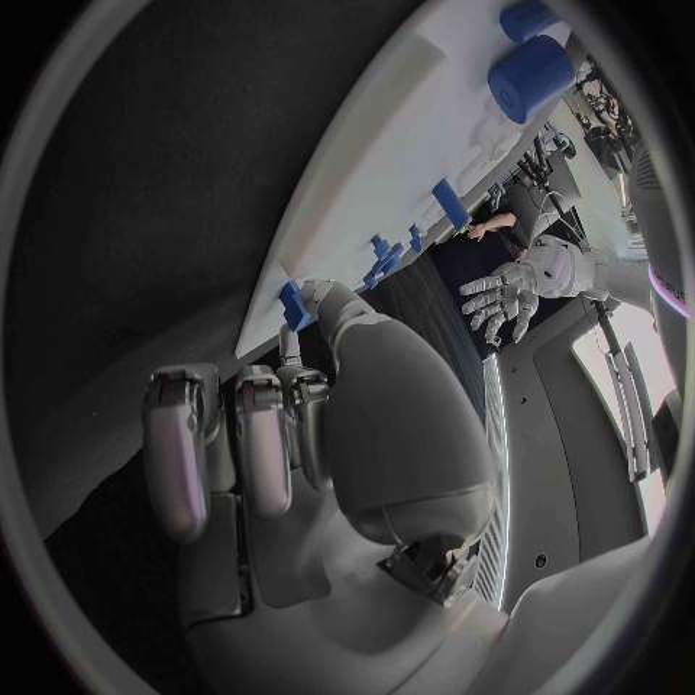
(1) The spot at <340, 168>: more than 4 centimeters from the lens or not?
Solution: Yes
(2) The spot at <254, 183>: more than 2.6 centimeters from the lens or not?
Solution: Yes
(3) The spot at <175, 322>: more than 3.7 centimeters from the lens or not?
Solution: Yes
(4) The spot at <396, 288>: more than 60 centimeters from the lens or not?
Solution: Yes
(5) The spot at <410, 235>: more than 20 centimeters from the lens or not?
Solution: Yes
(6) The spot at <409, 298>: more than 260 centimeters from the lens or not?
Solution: No
